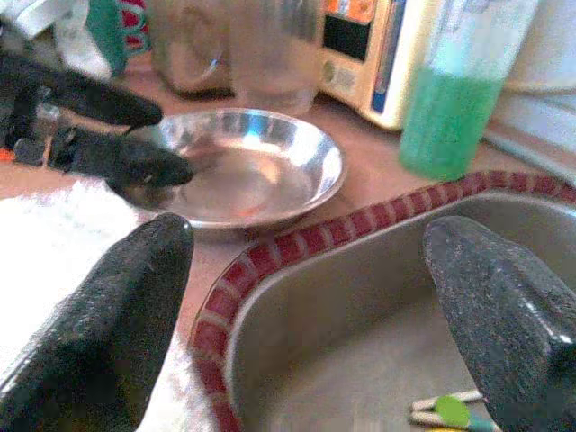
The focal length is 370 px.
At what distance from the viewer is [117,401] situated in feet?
0.199

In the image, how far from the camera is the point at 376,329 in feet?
1.093

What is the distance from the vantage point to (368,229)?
25.9cm

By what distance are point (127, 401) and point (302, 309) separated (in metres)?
0.199

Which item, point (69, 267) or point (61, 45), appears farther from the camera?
point (61, 45)

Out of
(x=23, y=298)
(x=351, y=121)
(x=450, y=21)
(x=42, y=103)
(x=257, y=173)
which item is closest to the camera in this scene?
(x=23, y=298)

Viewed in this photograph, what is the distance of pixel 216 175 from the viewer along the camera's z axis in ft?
0.939

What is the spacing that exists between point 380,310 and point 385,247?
0.253 feet

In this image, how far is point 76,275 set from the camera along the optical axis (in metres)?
0.171

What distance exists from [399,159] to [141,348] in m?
0.293

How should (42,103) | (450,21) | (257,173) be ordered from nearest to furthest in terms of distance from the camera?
(42,103) < (450,21) < (257,173)

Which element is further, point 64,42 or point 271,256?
point 64,42

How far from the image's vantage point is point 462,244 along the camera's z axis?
0.269 feet

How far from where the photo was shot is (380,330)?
336mm

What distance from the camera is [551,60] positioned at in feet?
1.176

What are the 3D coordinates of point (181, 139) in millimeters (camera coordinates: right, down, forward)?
(-87, -59, 292)

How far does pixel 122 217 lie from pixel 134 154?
0.123ft

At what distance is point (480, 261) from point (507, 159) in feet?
1.051

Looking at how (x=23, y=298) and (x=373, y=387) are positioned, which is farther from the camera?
(x=373, y=387)

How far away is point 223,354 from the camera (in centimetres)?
17.5

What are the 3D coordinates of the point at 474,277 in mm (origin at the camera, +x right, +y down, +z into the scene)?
(39, 14, 76)

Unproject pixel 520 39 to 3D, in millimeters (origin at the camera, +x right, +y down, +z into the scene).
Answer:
(156, -116, 240)

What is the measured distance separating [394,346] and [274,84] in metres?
0.290
